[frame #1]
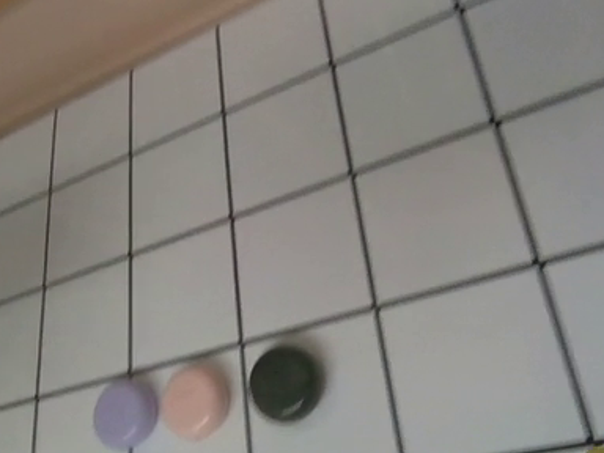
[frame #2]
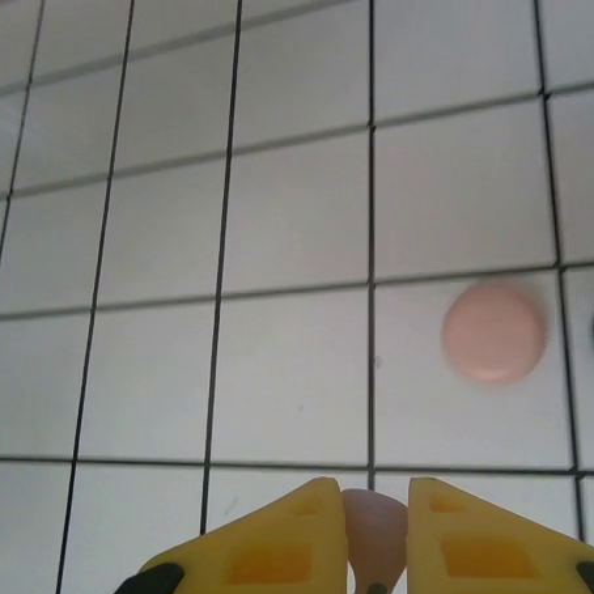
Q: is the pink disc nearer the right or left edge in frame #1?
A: Left
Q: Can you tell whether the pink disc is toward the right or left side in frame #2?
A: Right
